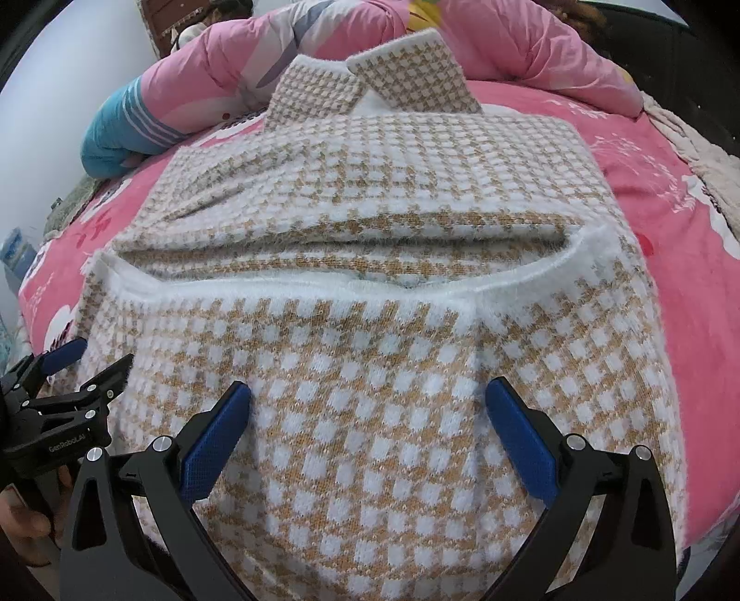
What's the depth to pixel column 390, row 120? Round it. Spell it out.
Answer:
nineteen centimetres
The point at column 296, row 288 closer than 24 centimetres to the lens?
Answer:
yes
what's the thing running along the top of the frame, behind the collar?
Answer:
It's a bunched-up, puffy pink blanket with a blue section at its left end.
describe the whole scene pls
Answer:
A fuzzy tan and white checked top with a collar is laid out on a pink patterned bedspread, partly folded over itself. A puffy pink blanket is bunched up behind it, near a dark headboard. Black grippers with blue pads reach in from the bottom and left, and part of a hand shows at the lower left.
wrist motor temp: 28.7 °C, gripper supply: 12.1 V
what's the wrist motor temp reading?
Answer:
The wrist motor is at 28.7 °C.
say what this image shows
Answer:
A knitted tan and white checked garment lies on a pink bed, with black gripper fingers with blue pads in front of it.
